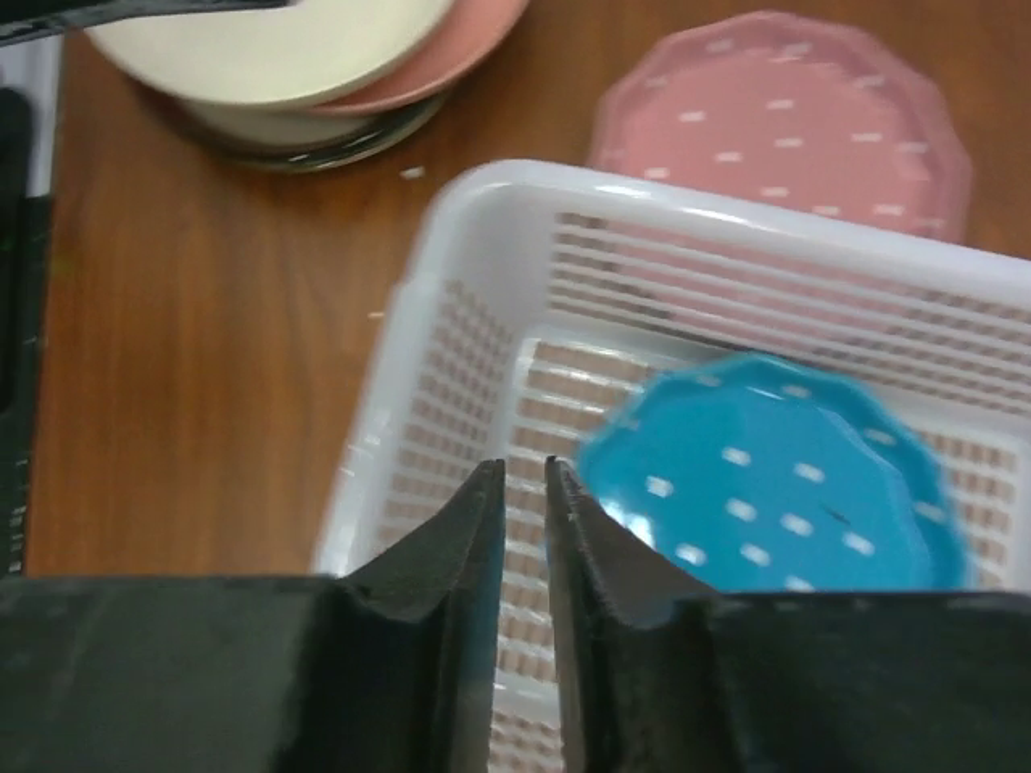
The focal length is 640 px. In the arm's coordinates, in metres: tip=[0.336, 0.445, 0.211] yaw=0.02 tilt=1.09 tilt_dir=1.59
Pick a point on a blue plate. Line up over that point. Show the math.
Blue plate: pixel (774, 483)
Spot straight below the gripper: (526, 505)
Gap right in the picture: about 0.123 m
Gap up in the picture: about 0.010 m
Picture right, in the arm's axes = (cos(yaw), sin(yaw)) = (cos(0.02), sin(0.02)) = (1.000, 0.020)
Picture up, in the arm's axes = (-sin(yaw), cos(yaw)) = (-0.020, 1.000)
Move = gap right * picture right + gap up * picture up = 0.123 * (1.000, 0.020) + 0.010 * (-0.020, 1.000) = (0.123, 0.012) m
New position = tip + move = (0.336, 0.445) + (0.123, 0.012) = (0.459, 0.457) m
Distance to move = sqrt(0.123^2 + 0.012^2) = 0.124 m
Lined up before moving (within 0.02 m)? 0.124 >= 0.02, so no
